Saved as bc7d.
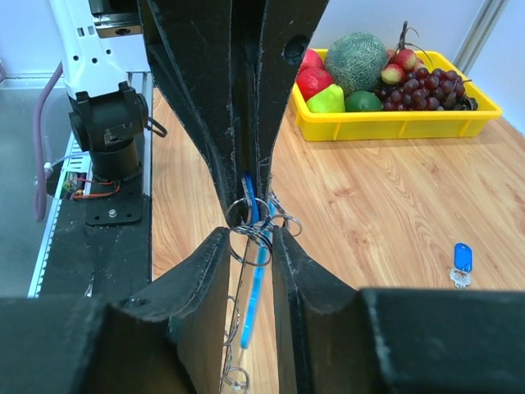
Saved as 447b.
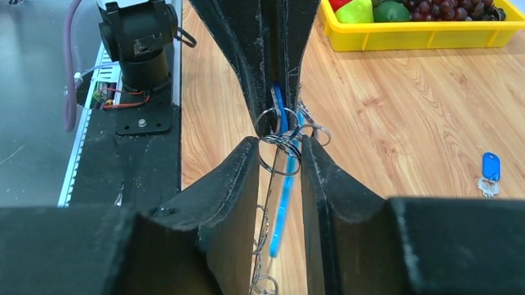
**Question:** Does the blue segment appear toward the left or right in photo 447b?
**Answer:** right

